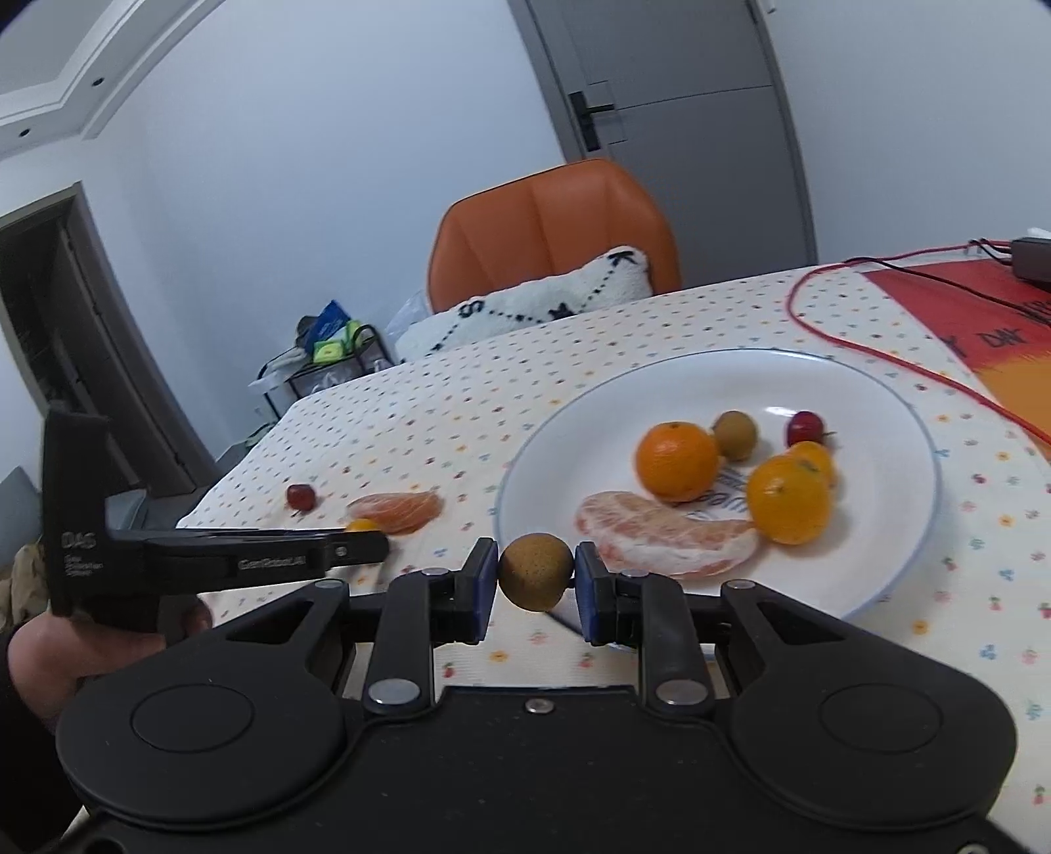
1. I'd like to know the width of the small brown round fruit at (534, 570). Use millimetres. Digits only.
19
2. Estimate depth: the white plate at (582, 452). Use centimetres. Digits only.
28
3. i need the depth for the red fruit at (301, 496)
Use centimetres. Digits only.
36
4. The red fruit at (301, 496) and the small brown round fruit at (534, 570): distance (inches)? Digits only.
12
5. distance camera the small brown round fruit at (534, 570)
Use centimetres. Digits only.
12
